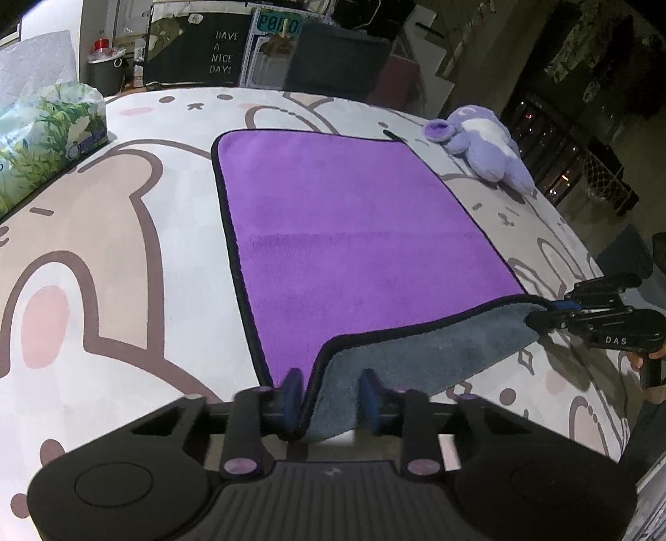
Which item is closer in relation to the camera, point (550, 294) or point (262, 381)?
point (262, 381)

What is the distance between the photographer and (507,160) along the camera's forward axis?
434mm

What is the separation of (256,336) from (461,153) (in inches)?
20.79

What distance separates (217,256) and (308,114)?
31.2cm

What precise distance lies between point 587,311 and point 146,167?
450 mm

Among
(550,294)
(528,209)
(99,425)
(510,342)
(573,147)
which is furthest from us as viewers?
(573,147)

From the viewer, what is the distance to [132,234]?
19.8 cm

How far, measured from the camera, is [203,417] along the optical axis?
0.087 meters

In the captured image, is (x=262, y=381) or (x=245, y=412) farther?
(x=262, y=381)

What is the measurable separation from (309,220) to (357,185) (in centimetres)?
9.1

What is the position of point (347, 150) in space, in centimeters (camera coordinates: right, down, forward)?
(1.9, -19.0, 35.1)

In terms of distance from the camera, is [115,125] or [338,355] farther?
[115,125]

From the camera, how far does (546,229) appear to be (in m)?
0.460

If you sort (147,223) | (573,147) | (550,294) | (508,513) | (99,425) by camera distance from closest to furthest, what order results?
(508,513) < (99,425) < (147,223) < (550,294) < (573,147)

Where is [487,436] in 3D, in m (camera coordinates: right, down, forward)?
(0.041, 0.035, 0.069)

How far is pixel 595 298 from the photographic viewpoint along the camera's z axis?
0.768 ft

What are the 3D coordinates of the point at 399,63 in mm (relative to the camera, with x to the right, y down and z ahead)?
(418, -1492, 1465)

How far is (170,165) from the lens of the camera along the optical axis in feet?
0.830

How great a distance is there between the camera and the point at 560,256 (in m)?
0.423

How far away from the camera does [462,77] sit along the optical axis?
2.158m

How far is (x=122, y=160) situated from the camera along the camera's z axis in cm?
23.9

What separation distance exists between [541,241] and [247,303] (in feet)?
1.539

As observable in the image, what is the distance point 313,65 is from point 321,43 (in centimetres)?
9.7
